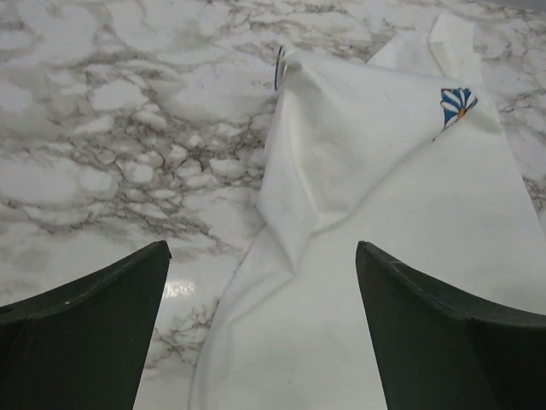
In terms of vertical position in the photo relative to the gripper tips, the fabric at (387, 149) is further up.
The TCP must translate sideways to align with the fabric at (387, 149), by 0.125 metres to the right.
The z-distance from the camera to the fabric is 0.352 metres.
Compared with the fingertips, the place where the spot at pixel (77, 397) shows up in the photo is lower.
